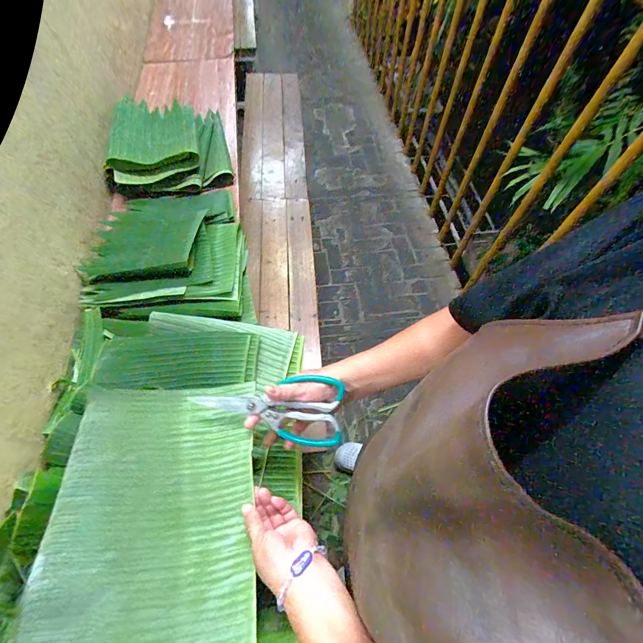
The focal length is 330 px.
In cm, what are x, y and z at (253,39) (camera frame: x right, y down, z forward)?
(-36.3, -150.1, 174.0)

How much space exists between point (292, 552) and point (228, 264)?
19.33 inches

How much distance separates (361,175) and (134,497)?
1.934 meters

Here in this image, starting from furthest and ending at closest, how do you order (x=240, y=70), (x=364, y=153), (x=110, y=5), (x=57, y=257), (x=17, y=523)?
(x=364, y=153)
(x=240, y=70)
(x=110, y=5)
(x=57, y=257)
(x=17, y=523)

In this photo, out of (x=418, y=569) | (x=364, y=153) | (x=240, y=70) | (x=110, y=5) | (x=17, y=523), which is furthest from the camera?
(x=364, y=153)

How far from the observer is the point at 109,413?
1.677 ft

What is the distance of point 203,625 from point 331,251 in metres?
1.448

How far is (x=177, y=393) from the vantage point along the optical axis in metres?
0.512

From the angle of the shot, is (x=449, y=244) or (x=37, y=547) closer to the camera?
(x=37, y=547)

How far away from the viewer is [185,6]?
127.7 cm

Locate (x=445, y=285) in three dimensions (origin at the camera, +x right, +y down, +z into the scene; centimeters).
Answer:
(60.9, -17.7, 160.3)

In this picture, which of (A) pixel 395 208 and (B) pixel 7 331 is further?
(A) pixel 395 208

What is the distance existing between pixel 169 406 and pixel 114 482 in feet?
0.402

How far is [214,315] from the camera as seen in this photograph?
621 millimetres

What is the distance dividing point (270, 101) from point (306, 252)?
2.278 ft

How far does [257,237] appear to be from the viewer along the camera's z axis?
1113mm

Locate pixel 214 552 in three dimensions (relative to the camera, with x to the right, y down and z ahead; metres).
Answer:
(-0.138, 0.298, 0.422)

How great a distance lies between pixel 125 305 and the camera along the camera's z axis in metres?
0.624

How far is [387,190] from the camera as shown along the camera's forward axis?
198.1 centimetres

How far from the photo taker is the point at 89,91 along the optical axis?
735 mm

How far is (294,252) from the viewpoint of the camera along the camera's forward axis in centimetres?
115.1

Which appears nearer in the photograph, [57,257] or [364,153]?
[57,257]

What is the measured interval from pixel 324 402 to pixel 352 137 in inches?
76.38
